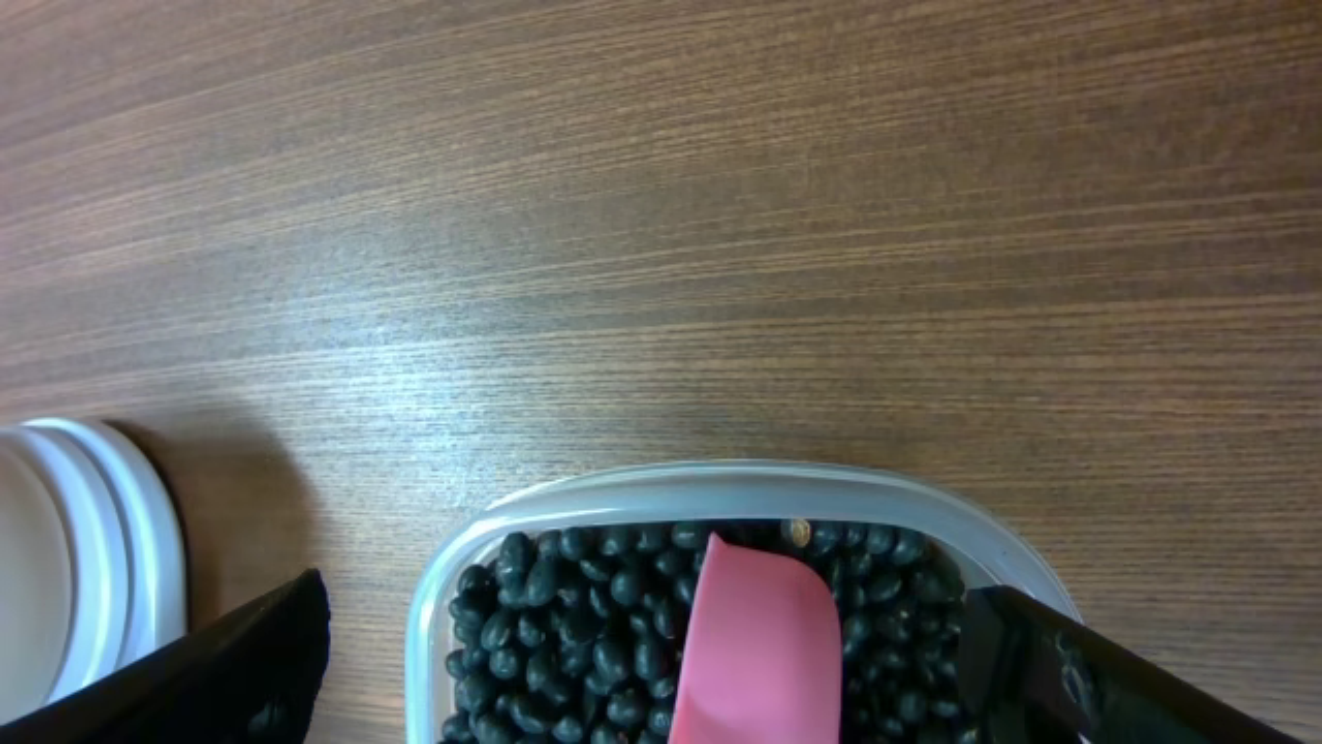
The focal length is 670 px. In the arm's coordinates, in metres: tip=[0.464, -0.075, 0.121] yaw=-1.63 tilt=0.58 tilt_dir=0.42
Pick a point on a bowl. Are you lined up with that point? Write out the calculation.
Bowl: pixel (746, 488)
Going straight down, the gripper lands at: (739, 539)
Error right in the picture ~ 0.003 m
Error up in the picture ~ 0.013 m
Picture right, in the arm's axes = (cos(yaw), sin(yaw)) = (cos(-1.63), sin(-1.63)) = (-0.059, -0.998)
Picture up, in the arm's axes = (-sin(yaw), cos(yaw)) = (0.998, -0.059)
Move = error right * picture right + error up * picture up = 0.003 * (-0.059, -0.998) + 0.013 * (0.998, -0.059) = (0.013, -0.004) m
New position = tip + move = (0.464, -0.075) + (0.013, -0.004) = (0.477, -0.079) m
Distance to move = sqrt(0.013**2 + (-0.004)**2) = 0.014 m
Lined up (within 0.02 m)? 0.014 < 0.02, so yes
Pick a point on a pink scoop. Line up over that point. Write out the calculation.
Pink scoop: pixel (759, 672)
Going straight down, the gripper lands at: (739, 539)
Error right in the picture ~ 0.007 m
Error up in the picture ~ -0.025 m
Picture right, in the arm's axes = (cos(yaw), sin(yaw)) = (cos(-1.63), sin(-1.63)) = (-0.059, -0.998)
Picture up, in the arm's axes = (-sin(yaw), cos(yaw)) = (0.998, -0.059)
Move = error right * picture right + error up * picture up = 0.007 * (-0.059, -0.998) + (-0.025) * (0.998, -0.059) = (-0.025, -0.006) m
New position = tip + move = (0.464, -0.075) + (-0.025, -0.006) = (0.439, -0.081) m
Distance to move = sqrt((-0.025)**2 + (-0.006)**2) = 0.026 m
Lined up before the move (within 0.02 m)? 0.026 >= 0.02, so no
